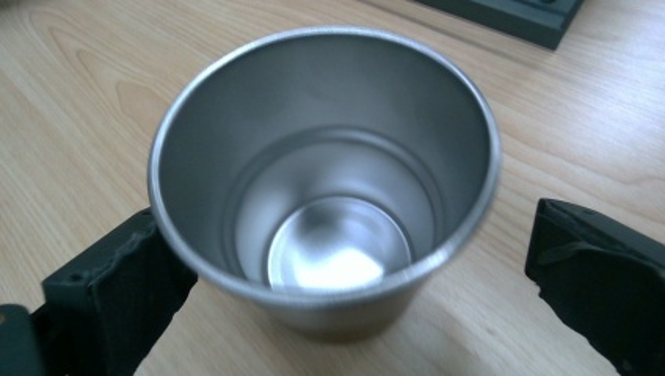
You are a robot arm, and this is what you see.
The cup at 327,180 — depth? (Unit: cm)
14.3 cm
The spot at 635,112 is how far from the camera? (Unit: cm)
17.9 cm
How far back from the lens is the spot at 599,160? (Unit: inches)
6.5 in
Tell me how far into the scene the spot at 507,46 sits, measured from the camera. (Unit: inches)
8.5 in
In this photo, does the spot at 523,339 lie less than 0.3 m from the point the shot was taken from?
yes
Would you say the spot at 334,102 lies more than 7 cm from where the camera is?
yes
